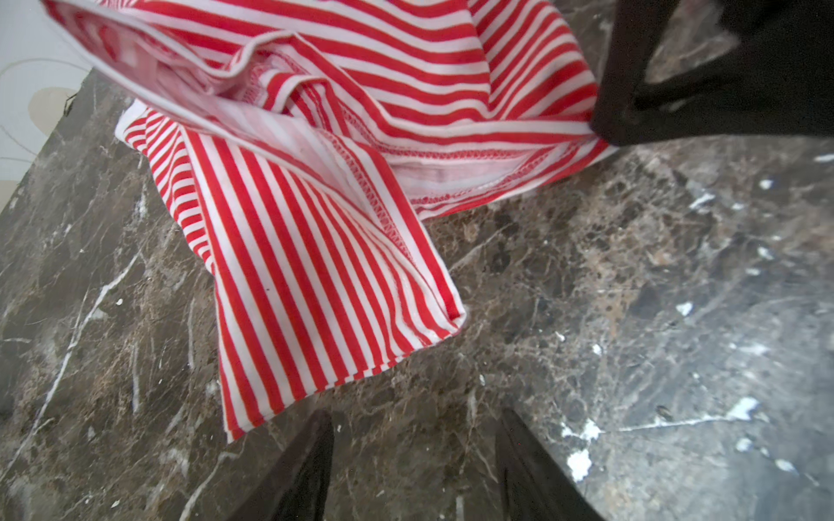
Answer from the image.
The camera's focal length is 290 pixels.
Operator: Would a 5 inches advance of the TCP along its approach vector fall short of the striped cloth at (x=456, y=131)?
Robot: nope
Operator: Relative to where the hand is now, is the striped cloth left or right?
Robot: right
